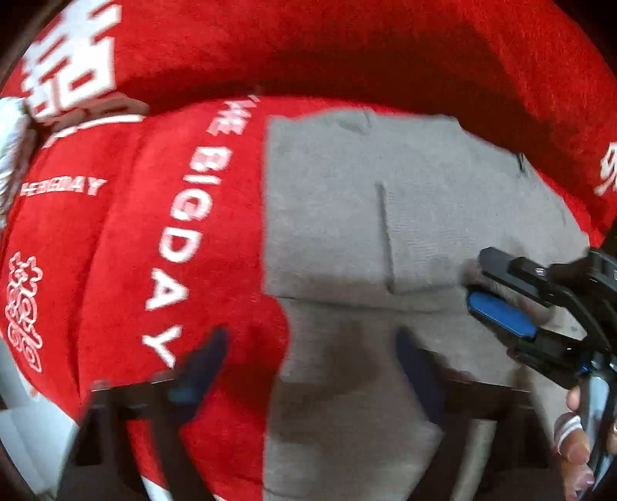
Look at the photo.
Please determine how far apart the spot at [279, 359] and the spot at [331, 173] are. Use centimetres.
14.0 centimeters.
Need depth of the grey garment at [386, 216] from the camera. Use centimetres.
15.9 centimeters.
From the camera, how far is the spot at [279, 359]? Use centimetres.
14.4 centimeters.
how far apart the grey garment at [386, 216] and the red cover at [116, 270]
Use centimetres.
24.2 centimeters.
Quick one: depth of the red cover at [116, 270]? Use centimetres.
17.1 centimeters.
